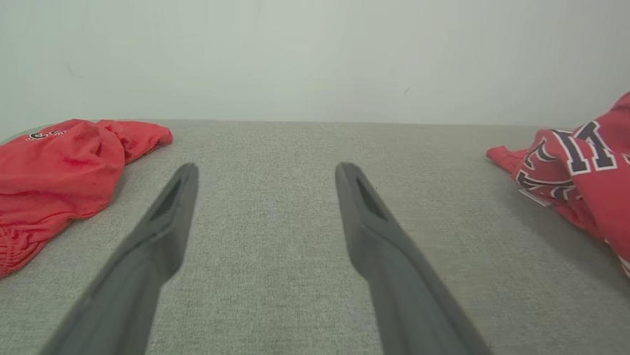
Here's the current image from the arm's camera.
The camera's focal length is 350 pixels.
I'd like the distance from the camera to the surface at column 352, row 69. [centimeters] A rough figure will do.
59 centimeters.
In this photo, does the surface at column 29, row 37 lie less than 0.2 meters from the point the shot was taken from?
No.
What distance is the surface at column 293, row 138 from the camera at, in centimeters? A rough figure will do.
40 centimeters.
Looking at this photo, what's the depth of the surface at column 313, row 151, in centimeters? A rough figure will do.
37 centimeters.
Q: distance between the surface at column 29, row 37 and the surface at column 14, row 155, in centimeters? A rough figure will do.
38 centimeters.
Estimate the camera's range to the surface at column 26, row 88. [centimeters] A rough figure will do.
51 centimeters.
